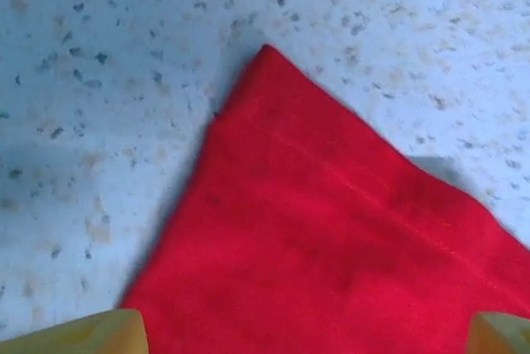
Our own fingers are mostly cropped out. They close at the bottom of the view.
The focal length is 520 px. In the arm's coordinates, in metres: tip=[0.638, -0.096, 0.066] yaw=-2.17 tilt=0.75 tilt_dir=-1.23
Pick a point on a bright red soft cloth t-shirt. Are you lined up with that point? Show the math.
Bright red soft cloth t-shirt: pixel (312, 288)
Where the gripper would land if it went straight down: (218, 297)
Offset right in the picture ~ 0.027 m
Offset up in the picture ~ 0.001 m
Picture right, in the arm's axes = (cos(yaw), sin(yaw)) = (cos(-2.17), sin(-2.17)) = (-0.564, -0.826)
Picture up, in the arm's axes = (-sin(yaw), cos(yaw)) = (0.826, -0.564)
Move = offset right * picture right + offset up * picture up = 0.027 * (-0.564, -0.826) + 0.001 * (0.826, -0.564) = (-0.014, -0.023) m
Goal = tip + move = (0.638, -0.096) + (-0.014, -0.023) = (0.624, -0.119) m
Length of the move = sqrt((-0.014)**2 + (-0.023)**2) = 0.027 m
Lined up (within 0.02 m)? 0.027 >= 0.02, so no
